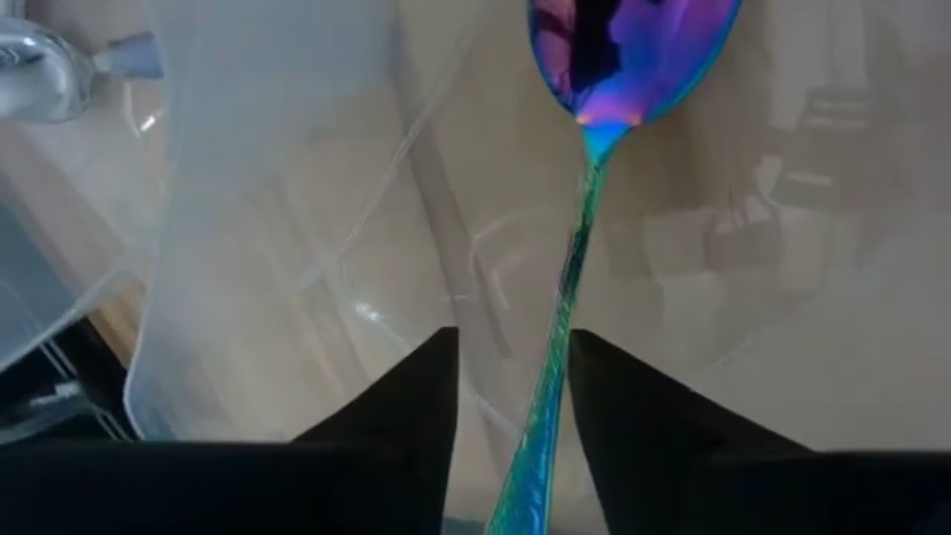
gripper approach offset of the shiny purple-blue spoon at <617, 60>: 0.6 centimeters.
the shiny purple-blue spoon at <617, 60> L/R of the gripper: Right.
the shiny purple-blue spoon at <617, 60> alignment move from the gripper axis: 1.7 centimeters to the right, 6.2 centimeters up.
